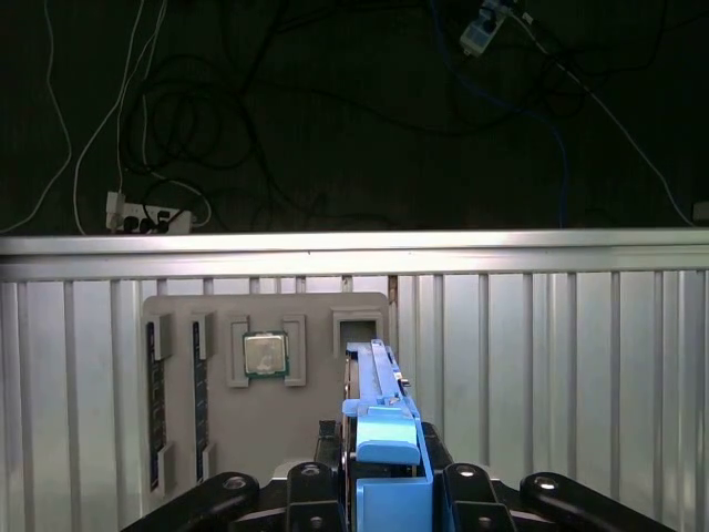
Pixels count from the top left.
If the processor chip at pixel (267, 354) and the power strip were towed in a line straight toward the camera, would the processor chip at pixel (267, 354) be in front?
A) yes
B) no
A) yes
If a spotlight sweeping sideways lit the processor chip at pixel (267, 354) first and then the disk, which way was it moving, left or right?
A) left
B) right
B) right
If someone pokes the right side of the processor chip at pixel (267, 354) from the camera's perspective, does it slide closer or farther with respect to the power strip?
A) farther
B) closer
B) closer
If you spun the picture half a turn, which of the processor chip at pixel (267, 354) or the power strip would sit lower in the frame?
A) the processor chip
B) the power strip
B) the power strip
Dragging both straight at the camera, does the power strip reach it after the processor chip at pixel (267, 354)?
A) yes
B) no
A) yes
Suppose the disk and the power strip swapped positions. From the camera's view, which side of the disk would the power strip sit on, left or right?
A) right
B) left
A) right
